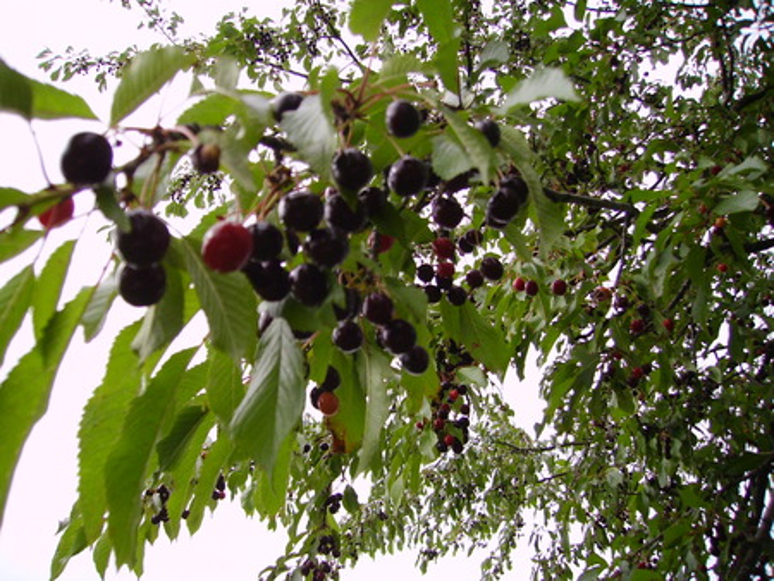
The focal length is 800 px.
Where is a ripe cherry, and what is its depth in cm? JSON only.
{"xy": [143, 238], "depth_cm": 22.7}
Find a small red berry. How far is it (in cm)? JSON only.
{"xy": [227, 246], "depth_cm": 23.7}
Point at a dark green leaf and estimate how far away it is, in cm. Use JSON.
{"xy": [138, 456], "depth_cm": 25.8}
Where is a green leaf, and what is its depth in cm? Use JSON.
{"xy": [105, 427], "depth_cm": 27.0}
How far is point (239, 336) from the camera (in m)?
0.248
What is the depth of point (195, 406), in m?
0.334
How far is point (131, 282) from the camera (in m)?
0.234
